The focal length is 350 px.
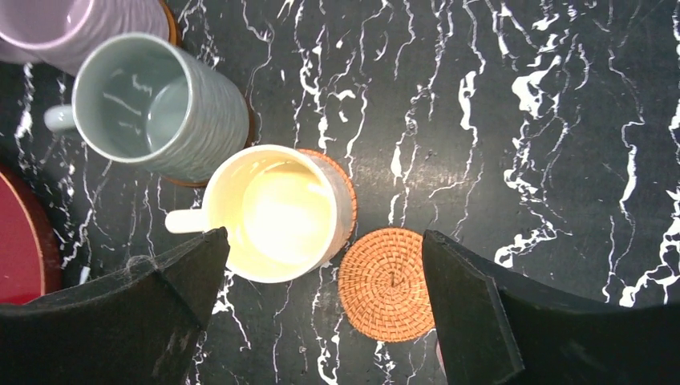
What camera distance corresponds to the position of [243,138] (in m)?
0.30

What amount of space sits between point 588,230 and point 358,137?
0.21 m

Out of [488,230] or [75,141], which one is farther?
[75,141]

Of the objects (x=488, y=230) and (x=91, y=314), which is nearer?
(x=91, y=314)

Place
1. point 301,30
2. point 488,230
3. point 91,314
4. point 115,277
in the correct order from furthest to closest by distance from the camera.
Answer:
point 301,30
point 488,230
point 115,277
point 91,314

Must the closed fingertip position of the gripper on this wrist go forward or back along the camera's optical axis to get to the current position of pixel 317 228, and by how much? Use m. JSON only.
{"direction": "forward", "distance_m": 0.159}

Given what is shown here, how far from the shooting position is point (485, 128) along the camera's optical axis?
30.6cm

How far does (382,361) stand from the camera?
0.31 metres

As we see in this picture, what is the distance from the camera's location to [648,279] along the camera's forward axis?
29.0 cm

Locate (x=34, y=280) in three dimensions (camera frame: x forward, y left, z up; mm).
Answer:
(333, 296, -81)

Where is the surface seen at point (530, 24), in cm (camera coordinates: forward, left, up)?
(30.5, -16.8, 15.2)

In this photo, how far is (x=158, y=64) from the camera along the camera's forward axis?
0.26m

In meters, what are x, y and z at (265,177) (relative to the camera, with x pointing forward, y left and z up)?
(0.307, 0.066, 0.016)

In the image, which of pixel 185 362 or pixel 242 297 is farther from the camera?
pixel 242 297

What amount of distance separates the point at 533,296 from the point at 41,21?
37.7 cm

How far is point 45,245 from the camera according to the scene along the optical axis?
1.044ft

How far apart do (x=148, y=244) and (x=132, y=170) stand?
0.07 metres

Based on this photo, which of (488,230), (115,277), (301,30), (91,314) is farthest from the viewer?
(301,30)

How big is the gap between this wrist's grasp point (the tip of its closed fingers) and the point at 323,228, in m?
0.16

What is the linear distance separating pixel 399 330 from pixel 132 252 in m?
0.26

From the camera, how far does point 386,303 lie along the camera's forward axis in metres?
0.30

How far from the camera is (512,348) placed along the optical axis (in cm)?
7.3

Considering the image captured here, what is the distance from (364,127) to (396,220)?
3.46 inches

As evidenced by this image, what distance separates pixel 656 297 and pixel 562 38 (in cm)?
23.5

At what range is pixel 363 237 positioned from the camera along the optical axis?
12.10 inches

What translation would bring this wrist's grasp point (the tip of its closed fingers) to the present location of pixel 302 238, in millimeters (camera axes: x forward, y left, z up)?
(160, 26, -20)

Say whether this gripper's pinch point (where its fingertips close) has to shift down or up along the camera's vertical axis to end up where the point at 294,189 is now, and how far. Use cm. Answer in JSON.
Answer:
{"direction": "up", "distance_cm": 2.3}
